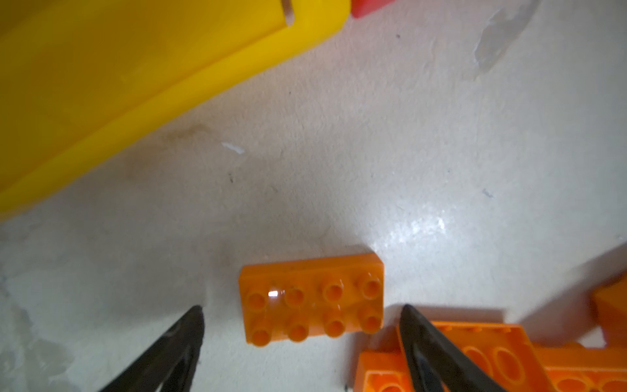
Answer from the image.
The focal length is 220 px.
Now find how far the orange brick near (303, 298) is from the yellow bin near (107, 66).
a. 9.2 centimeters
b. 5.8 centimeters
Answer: a
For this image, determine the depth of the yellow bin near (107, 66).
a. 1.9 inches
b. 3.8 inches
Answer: a
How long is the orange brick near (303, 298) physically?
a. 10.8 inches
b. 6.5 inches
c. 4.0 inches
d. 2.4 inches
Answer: d
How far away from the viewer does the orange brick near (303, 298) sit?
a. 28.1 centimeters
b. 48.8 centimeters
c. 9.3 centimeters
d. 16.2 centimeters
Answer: c
